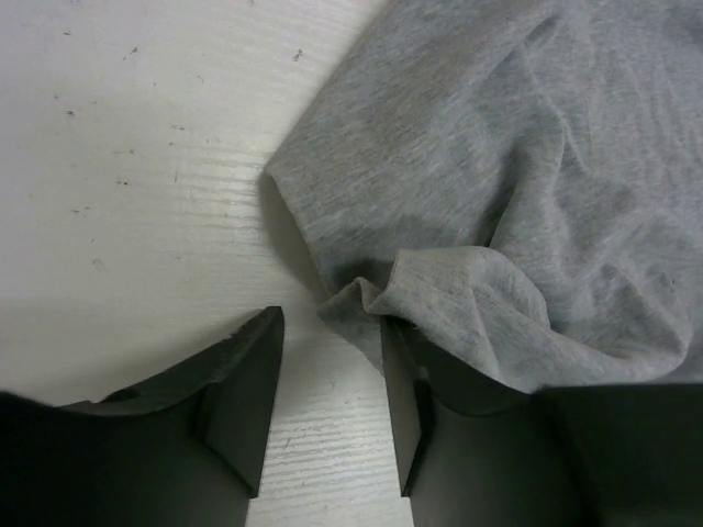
Less than 30 centimeters between the lens and the spot at 267,432?
1) Yes 2) No
1
What distance separates the spot at 543,336 from the camera?
1) 16 centimeters 2) 32 centimeters
1
How distant is the spot at 543,336 from the spot at 182,258?
1) 4 centimeters 2) 14 centimeters 3) 8 centimeters 4) 24 centimeters
2
Quick one: depth of the spot at 417,271?
1) 8 centimeters 2) 13 centimeters 3) 24 centimeters 4) 42 centimeters
2
